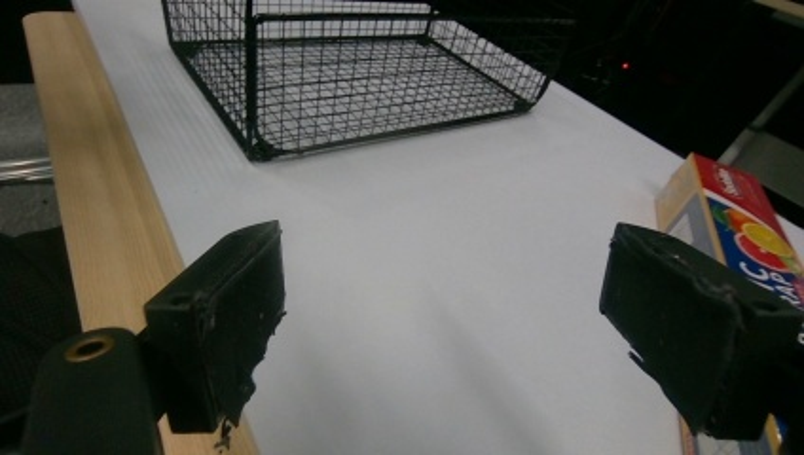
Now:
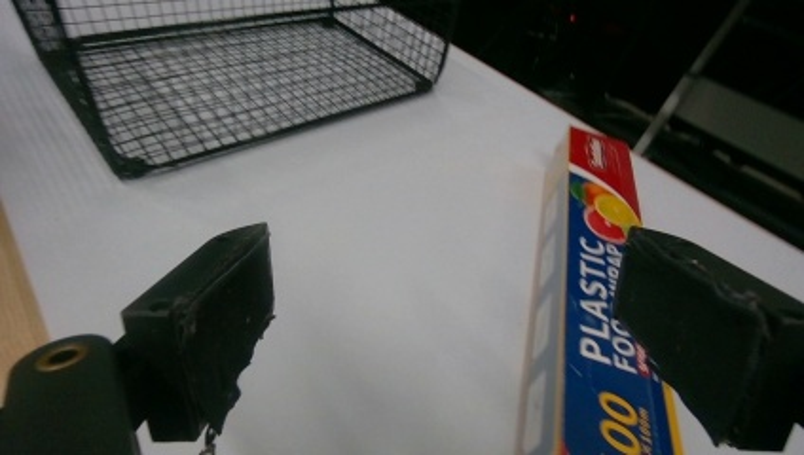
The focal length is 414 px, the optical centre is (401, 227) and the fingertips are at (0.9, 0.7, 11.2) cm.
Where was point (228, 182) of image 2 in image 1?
[349, 174]
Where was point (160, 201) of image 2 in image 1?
[287, 185]
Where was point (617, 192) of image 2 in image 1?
[762, 221]
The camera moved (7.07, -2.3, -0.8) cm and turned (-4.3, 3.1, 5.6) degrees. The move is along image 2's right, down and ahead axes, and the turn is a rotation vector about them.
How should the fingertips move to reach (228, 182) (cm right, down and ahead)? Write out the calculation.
Match in image 1: (349, 174)
Lens distortion: small
With the camera's turn undone = (349, 174) rotated by (4.3, -3.1, -5.6) degrees = (319, 148)
Disparity in x = 319 − 228 = 91 px
Pixels from centre = 319 − 401 = -82 px
Depth = (focal length × move right − pixels from centre × move ahead) ÷ disparity = (414 × 7.07 − (-82) × (-0.8)) ÷ 91 = (2926.98 − 65.6) ÷ 91 = 2861.38 ÷ 91 = 31.4 cm
Right of the camera = (x − centre x) × depth ÷ focal length = (228 − 401) × 31.4 ÷ 414 = -13.1 cm
Down from the camera = (y − centre y) × depth ÷ focal length = (182 − 227) × 31.4 ÷ 414 = -3.4 cm
From the fingertips = (right, down, depth) − fingertips = (-13.1, -3.4, 31.4) − (0.9, 0.7, 11.2) = (-14.0, -4.1, 20.2) cm
Would closing now pinch that exact spot? no
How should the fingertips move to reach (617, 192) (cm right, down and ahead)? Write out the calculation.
Match in image 1: (762, 221)
Lens distortion: small
With the camera's turn undone = (762, 221) rotated by (4.3, -3.1, -5.6) degrees = (723, 158)
Disparity in x = 723 − 617 = 106 px
Pixels from centre = 723 − 401 = 322 px
Depth = (focal length × move right − pixels from centre × move ahead) ÷ disparity = (414 × 7.07 − 322 × (-0.8)) ÷ 106 = (2926.98 − (-257.6)) ÷ 106 = 3184.58 ÷ 106 = 30.0 cm
Right of the camera = (x − centre x) × depth ÷ focal length = (617 − 401) × 30.0 ÷ 414 = 15.7 cm
Down from the camera = (y − centre y) × depth ÷ focal length = (192 − 227) × 30.0 ÷ 414 = -2.5 cm
From the fingertips = (right, down, depth) − fingertips = (15.7, -2.5, 30.0) − (0.9, 0.7, 11.2) = (14.8, -3.2, 18.8) cm
Would closing now pinch that exact spot? no
